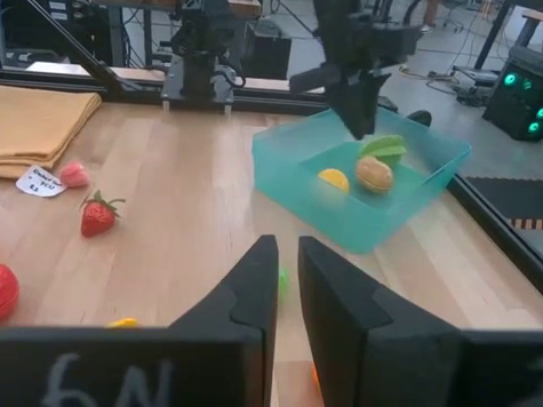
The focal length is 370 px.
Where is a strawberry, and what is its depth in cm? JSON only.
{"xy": [98, 212], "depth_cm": 37.1}
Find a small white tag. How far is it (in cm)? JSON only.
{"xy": [38, 183], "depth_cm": 42.9}
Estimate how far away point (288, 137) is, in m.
0.504
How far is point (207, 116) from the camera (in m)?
0.656
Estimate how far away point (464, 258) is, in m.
0.414
